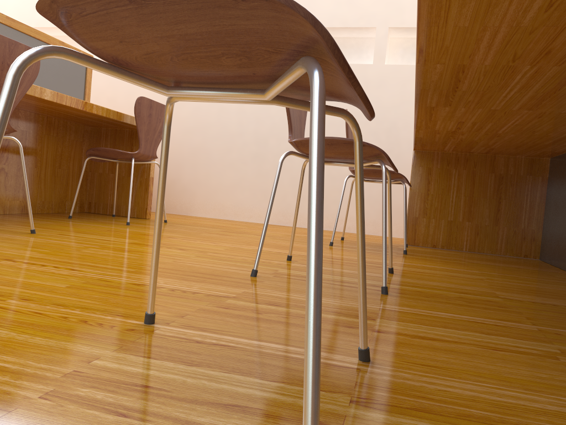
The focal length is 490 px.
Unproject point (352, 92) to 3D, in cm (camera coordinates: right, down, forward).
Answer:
(7, -12, 49)

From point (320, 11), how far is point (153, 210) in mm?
1986

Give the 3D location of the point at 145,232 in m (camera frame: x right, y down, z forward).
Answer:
(-0.65, 0.09, 2.30)

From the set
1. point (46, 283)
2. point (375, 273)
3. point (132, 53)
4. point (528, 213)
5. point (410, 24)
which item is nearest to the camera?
point (132, 53)

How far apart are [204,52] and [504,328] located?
0.86 metres

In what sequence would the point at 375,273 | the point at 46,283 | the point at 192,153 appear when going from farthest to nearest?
1. the point at 192,153
2. the point at 375,273
3. the point at 46,283

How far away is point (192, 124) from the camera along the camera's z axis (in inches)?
151

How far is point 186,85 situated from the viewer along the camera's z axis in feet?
1.91

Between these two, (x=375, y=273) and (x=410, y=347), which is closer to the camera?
(x=410, y=347)

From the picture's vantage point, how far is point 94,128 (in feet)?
10.4

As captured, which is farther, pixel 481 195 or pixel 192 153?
pixel 192 153

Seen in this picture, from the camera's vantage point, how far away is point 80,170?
3.13 metres

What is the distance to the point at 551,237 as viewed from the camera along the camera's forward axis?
2509mm

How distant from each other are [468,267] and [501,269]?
136 mm

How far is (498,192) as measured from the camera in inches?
108

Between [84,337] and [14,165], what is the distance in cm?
224

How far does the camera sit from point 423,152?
2.84 metres

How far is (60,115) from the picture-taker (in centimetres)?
272

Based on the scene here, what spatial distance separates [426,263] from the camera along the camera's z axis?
207cm

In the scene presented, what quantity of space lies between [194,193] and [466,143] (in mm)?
2167

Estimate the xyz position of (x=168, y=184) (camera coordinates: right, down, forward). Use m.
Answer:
(-0.91, -0.22, 3.90)

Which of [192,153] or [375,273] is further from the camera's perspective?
[192,153]

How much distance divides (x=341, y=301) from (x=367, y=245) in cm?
151
